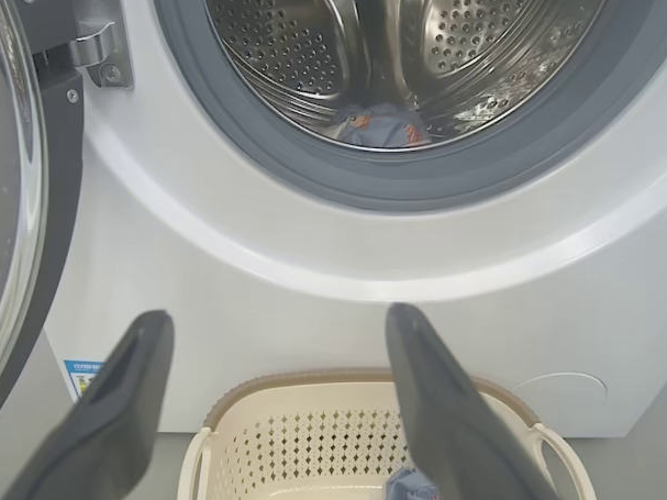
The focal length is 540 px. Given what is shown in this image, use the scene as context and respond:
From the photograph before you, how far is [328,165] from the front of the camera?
39.3 cm

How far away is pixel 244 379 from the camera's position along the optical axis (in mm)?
506

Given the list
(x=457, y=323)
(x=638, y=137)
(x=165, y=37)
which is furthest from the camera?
(x=457, y=323)

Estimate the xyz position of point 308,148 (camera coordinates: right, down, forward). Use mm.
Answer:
(-18, -74, 394)

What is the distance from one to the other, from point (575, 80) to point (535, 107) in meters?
0.032

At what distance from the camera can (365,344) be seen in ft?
1.589

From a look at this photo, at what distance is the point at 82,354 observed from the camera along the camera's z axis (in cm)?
47.9

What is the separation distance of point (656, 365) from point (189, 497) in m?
0.426

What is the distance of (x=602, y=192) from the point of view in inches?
16.17

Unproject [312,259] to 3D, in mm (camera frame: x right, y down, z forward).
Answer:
(-17, 8, 438)

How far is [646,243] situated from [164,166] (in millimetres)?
362

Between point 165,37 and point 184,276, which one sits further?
point 184,276

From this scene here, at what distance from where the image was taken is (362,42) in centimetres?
63.2

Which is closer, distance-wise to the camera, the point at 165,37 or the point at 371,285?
the point at 165,37

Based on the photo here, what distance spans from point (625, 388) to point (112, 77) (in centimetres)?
52.7

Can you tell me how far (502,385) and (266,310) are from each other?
0.239 metres

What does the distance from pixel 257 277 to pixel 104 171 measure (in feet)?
0.457

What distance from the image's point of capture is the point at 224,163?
0.380 metres

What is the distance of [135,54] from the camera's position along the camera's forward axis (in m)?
0.324

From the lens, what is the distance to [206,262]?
1.360ft

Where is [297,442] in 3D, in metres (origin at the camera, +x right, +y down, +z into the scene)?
(-0.035, 0.183, 0.527)

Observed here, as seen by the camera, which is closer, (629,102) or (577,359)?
(629,102)

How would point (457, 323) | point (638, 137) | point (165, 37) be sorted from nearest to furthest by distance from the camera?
point (165, 37) < point (638, 137) < point (457, 323)
